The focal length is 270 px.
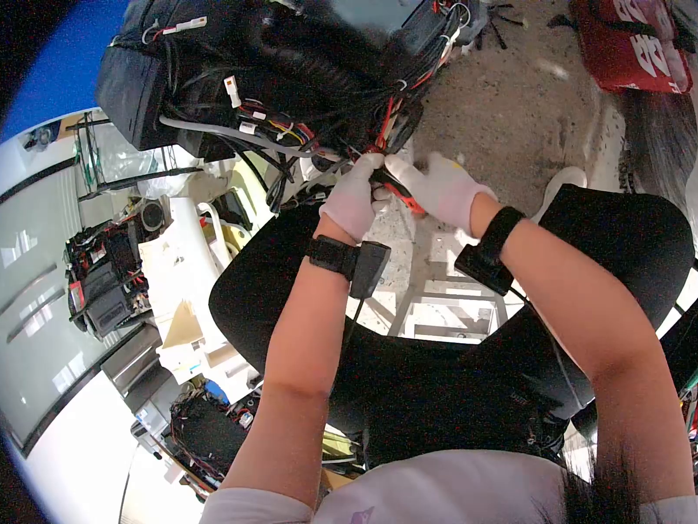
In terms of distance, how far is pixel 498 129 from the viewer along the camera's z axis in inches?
21.19

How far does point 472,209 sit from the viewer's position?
0.771ft

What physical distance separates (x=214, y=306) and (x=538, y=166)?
75.2cm

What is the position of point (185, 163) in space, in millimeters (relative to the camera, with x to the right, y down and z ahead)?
(-646, -383, 859)

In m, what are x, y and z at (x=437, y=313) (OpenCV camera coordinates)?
(0.273, 0.158, 0.794)

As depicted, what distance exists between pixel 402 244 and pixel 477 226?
0.517m

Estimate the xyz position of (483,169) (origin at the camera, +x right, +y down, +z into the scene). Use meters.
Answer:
(0.336, -0.244, 0.600)

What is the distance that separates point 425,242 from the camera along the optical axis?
0.724 m

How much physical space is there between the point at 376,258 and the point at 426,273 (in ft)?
1.558

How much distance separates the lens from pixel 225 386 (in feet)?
1.908

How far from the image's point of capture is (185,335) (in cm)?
99.4

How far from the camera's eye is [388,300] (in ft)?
2.757

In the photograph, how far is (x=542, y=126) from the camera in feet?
1.578

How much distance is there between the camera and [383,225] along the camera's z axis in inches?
29.77

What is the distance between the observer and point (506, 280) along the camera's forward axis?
255 millimetres

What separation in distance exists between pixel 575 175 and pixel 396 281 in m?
0.599
